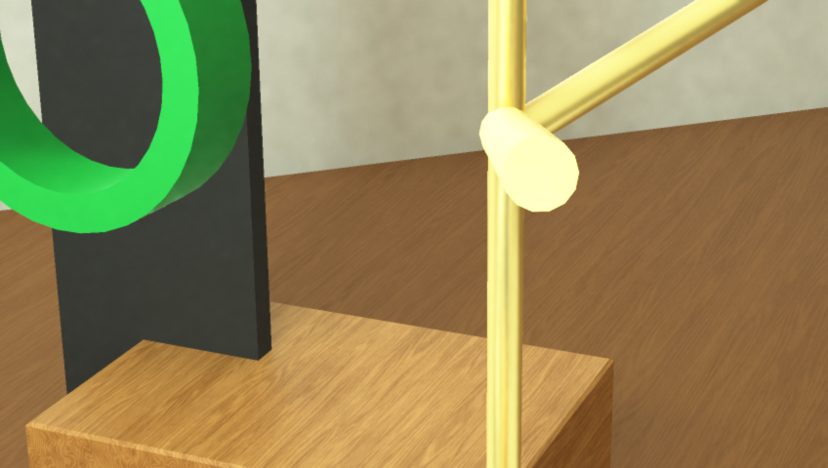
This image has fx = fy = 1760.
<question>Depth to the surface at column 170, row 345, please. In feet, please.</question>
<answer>Roughly 6.7 feet.</answer>
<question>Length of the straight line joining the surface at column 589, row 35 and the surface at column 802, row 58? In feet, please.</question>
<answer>Roughly 1.7 feet.</answer>
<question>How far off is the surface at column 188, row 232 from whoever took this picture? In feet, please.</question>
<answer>Roughly 6.5 feet.</answer>
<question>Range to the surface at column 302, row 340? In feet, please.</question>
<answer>Roughly 6.7 feet.</answer>
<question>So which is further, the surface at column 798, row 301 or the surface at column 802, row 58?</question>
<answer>The surface at column 802, row 58.</answer>
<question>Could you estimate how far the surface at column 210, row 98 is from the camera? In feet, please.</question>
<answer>Roughly 1.5 feet.</answer>
